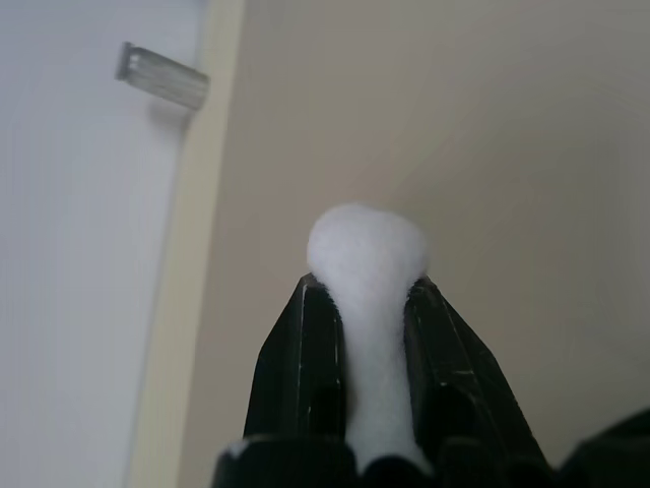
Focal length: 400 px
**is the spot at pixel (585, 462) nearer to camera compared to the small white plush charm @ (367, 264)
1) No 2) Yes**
2)

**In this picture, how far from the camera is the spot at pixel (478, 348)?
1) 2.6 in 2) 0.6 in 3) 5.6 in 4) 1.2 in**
1)

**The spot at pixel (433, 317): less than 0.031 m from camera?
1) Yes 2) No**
2)

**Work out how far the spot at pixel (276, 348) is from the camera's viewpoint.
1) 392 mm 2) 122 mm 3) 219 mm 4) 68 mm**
4)

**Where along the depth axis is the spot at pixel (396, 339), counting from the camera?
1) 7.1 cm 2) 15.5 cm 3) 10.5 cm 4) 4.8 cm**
1)

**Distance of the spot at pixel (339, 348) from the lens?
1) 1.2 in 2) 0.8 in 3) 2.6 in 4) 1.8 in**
3)

